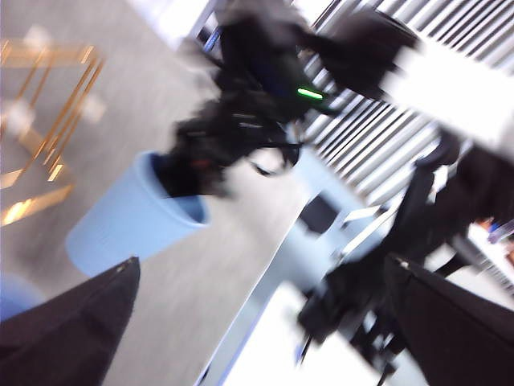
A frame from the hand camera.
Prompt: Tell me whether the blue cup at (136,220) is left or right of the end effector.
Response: left

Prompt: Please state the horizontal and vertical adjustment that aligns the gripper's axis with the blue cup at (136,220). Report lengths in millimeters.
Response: 115 left; 68 down

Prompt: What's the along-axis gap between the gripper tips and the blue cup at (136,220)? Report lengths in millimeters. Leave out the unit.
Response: 189

